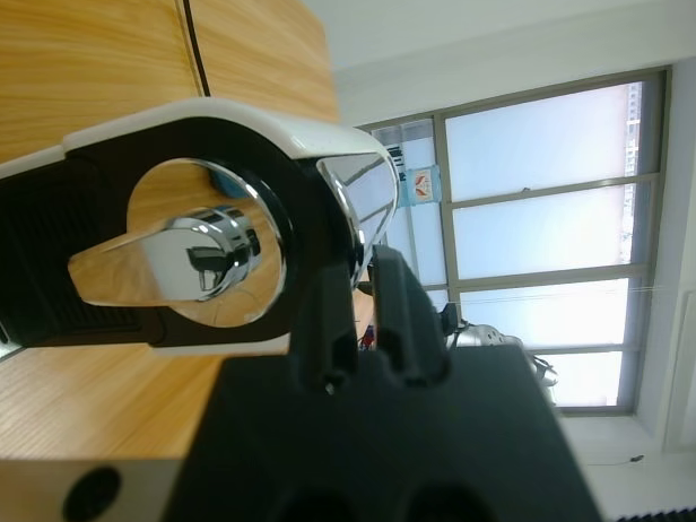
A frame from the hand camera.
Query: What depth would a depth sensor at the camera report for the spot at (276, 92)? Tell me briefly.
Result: 60cm, roughly.
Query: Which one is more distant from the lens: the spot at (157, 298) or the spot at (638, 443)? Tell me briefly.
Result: That's the spot at (638, 443).
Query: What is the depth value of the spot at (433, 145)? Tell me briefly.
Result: The camera is 216cm from the spot at (433, 145).
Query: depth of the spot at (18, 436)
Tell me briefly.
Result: 19cm or so.
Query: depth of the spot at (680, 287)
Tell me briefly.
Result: 171cm or so.
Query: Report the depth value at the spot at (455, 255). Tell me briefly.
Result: The camera is 227cm from the spot at (455, 255).
